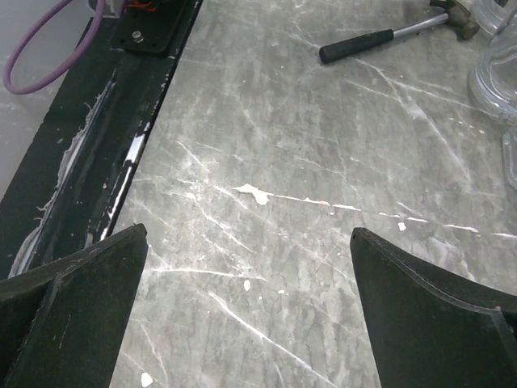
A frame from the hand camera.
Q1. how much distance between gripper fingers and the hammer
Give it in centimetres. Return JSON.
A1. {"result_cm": 37.6}

